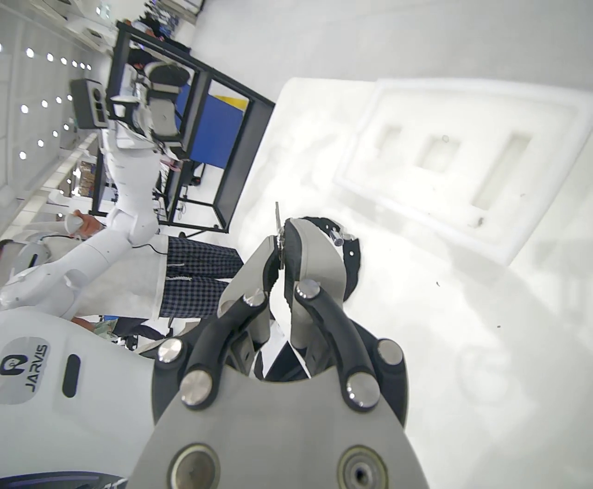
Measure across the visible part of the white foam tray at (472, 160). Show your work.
True size ≈ 20.2 cm
Edges: (428, 226), (495, 81)
Size in pixels = √((495 - 428)² + (226 - 81)²) = 160 px
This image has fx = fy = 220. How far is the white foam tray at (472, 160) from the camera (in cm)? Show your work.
Depth = focal length × true size / size in pixels = 220 × 20.2 / 160 = 27.8 cm
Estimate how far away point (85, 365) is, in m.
0.334
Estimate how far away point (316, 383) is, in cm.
6.0
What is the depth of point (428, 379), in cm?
30.8
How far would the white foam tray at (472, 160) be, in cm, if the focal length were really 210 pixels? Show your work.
Depth = focal length × true size / size in pixels = 210 × 20.2 / 160 = 26.5 cm
